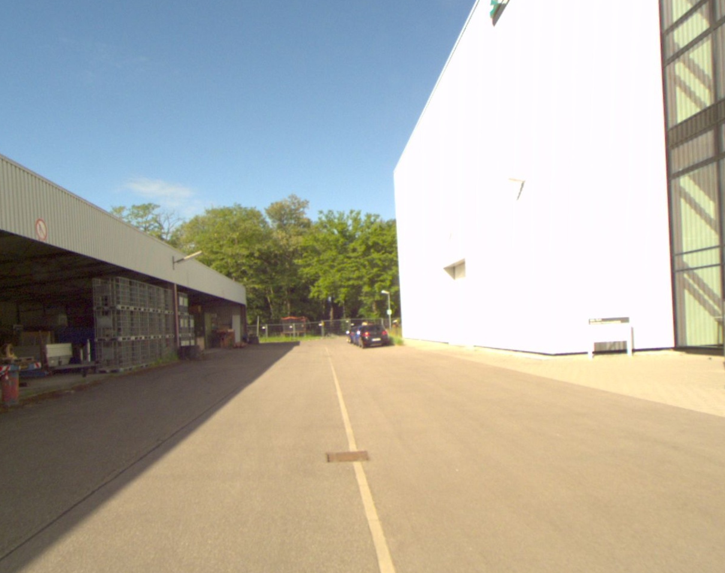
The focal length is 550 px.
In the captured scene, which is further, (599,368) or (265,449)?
(599,368)

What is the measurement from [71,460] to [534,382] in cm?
989

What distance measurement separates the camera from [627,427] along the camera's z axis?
7705 mm

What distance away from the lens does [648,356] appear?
56.8 ft

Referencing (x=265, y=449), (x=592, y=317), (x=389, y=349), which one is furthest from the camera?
(x=389, y=349)

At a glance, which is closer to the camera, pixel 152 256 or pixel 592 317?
pixel 592 317

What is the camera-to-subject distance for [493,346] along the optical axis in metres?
23.2

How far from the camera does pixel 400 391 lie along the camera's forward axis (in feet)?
42.5

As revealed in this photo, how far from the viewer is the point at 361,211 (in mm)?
68734

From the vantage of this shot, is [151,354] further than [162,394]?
Yes

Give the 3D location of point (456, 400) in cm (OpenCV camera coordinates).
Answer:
(185, 234, 1111)

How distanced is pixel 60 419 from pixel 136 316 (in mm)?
11249

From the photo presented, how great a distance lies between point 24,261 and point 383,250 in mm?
46595

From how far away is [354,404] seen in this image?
11.4m

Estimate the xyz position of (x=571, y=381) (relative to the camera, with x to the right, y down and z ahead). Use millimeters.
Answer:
(4655, 2197, 12619)

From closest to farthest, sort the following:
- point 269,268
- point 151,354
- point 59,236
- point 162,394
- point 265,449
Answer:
point 265,449 < point 162,394 < point 59,236 < point 151,354 < point 269,268

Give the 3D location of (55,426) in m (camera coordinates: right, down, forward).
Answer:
(-5.45, 2.47, 9.05)

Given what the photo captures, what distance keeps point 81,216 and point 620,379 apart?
15351 millimetres

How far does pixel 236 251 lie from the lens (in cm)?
5945

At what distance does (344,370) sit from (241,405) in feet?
28.6

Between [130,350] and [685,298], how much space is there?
1894cm

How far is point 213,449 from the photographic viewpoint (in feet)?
23.6

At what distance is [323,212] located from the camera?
66.9 m
